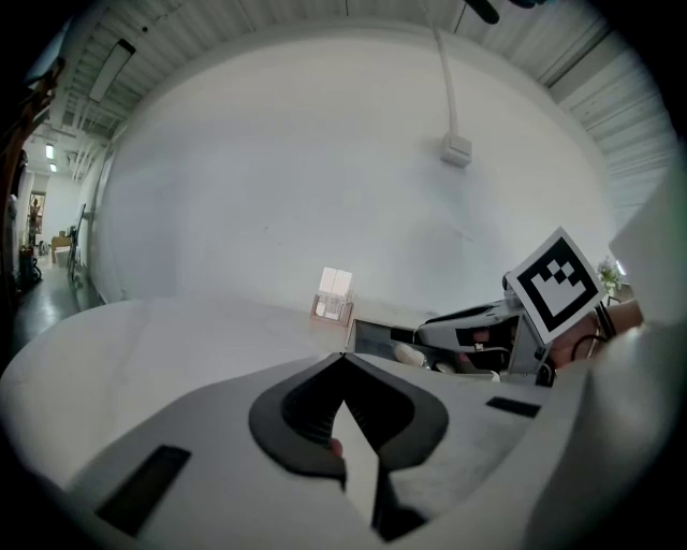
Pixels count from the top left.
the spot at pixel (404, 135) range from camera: 380 millimetres.
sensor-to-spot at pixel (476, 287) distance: 407 millimetres.
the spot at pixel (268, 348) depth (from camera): 259 millimetres.
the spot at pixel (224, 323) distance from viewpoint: 288 millimetres.
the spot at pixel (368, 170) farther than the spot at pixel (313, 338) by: 79 millimetres.
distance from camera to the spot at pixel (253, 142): 411 millimetres.
